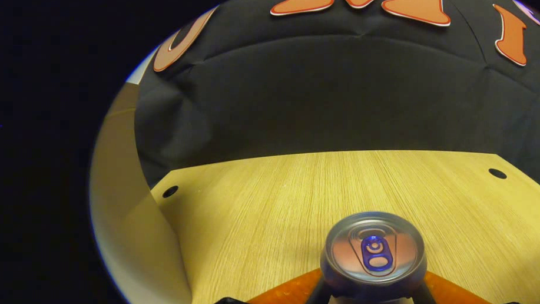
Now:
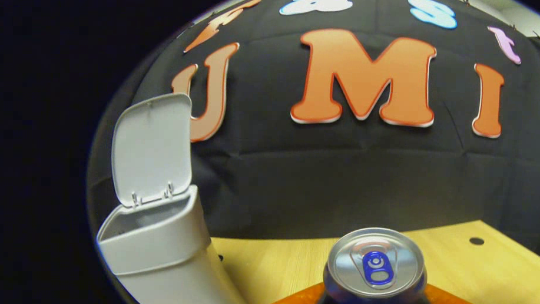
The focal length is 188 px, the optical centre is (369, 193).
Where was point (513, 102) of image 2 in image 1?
[537, 40]
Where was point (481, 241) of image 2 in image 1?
[503, 175]
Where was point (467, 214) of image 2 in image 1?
[484, 141]
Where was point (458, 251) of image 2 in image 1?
[478, 180]
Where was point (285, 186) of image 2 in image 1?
[253, 84]
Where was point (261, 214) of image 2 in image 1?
[224, 127]
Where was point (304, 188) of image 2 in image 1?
[276, 83]
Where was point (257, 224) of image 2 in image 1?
[221, 141]
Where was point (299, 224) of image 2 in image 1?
[269, 135]
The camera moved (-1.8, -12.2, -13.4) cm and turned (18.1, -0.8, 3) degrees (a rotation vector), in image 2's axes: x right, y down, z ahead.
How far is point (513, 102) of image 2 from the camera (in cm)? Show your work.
Match in image 1: (537, 40)
Lens distortion: too large to triangulate
Estimated depth ≈ 45.4 cm
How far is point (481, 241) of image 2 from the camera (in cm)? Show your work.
Match in image 1: (503, 175)
Lens distortion: too large to triangulate
Estimated depth ≈ 58.1 cm
